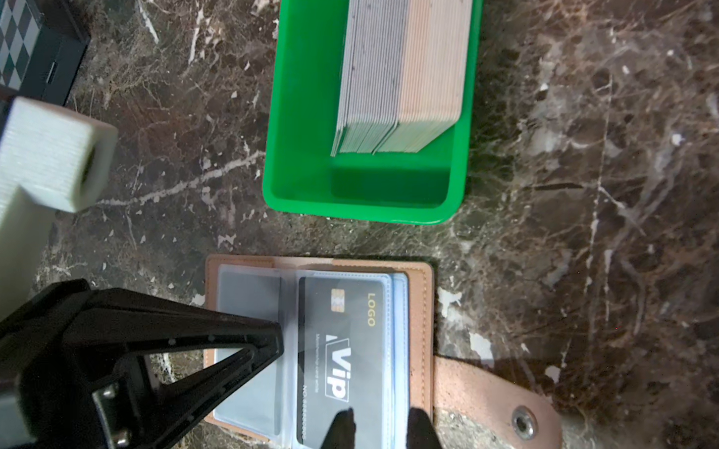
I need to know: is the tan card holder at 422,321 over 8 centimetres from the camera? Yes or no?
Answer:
yes
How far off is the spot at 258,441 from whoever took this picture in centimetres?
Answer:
20.9 centimetres
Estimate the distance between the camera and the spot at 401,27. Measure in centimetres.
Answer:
12.6 centimetres
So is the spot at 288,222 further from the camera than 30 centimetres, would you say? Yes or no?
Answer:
no
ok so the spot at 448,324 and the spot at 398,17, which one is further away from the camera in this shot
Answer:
the spot at 448,324
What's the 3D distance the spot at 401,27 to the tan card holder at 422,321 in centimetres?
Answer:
11.5 centimetres
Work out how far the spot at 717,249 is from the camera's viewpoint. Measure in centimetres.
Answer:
10.6 centimetres
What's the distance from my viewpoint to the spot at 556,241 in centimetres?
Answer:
13.1 centimetres
